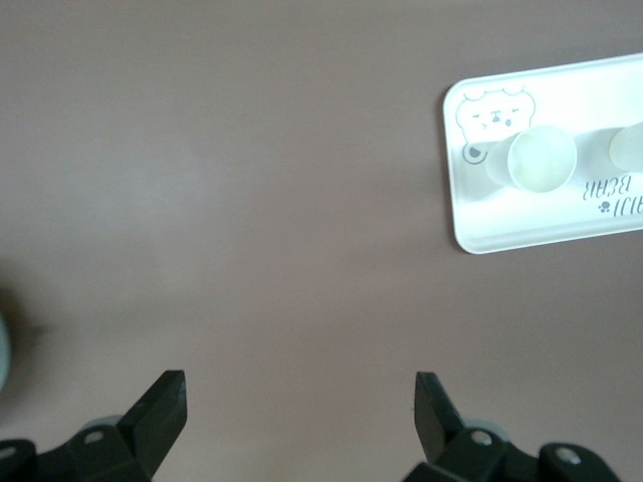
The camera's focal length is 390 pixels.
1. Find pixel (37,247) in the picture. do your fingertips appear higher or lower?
lower
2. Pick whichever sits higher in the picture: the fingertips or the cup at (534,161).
the cup at (534,161)
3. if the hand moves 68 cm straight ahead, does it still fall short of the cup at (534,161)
no
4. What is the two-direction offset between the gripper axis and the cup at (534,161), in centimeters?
26.3 cm to the right, then 13.7 cm up
